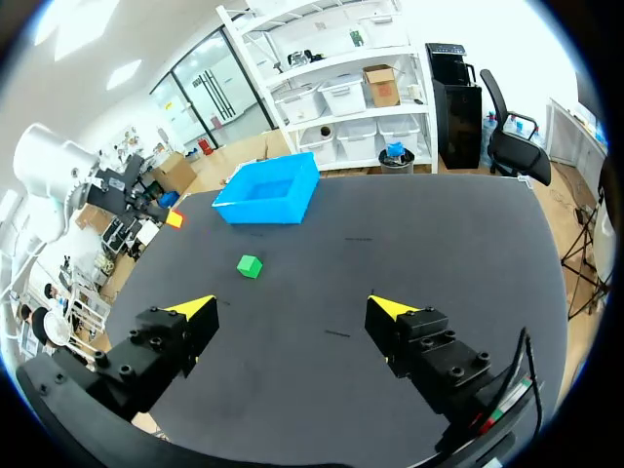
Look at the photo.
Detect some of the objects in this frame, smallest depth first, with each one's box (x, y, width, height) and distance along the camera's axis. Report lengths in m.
1. green cube: [237, 255, 26, 24]; 0.352 m
2. blue plastic bin: [213, 152, 107, 72]; 0.532 m
3. cardboard box: [364, 65, 36, 42]; 0.948 m
4. white metal shelf: [285, 102, 144, 30]; 1.031 m
5. white storage bin: [319, 73, 48, 43]; 1.090 m
6. black trash can: [378, 149, 36, 25]; 1.211 m
7. white storage bin: [275, 85, 52, 39]; 1.251 m
8. white storage bin: [378, 115, 42, 40]; 1.261 m
9. white storage bin: [337, 118, 40, 42]; 1.368 m
10. white storage bin: [299, 125, 38, 41]; 1.544 m
11. cardboard box: [150, 152, 47, 42]; 2.882 m

